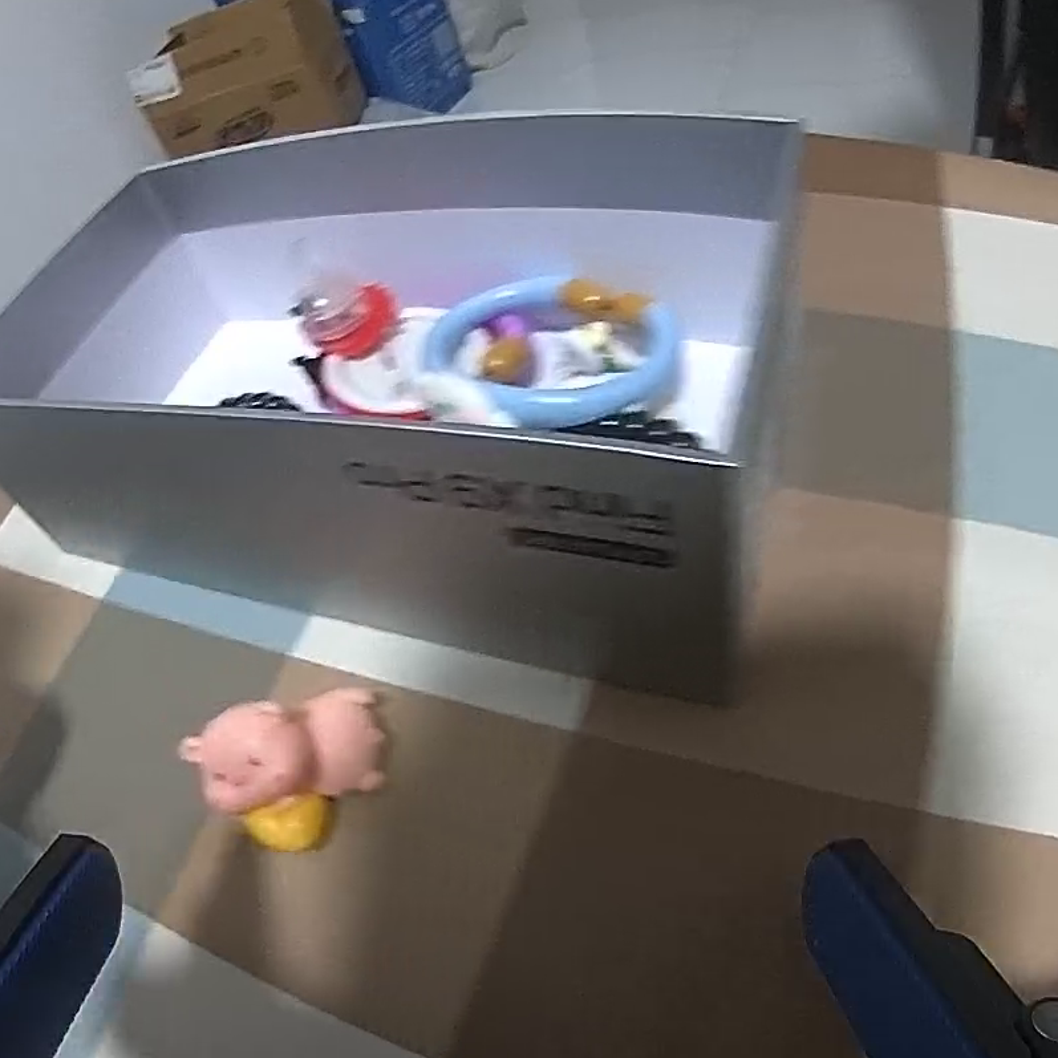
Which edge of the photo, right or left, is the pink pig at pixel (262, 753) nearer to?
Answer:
Left
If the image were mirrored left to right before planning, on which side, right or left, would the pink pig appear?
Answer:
Right
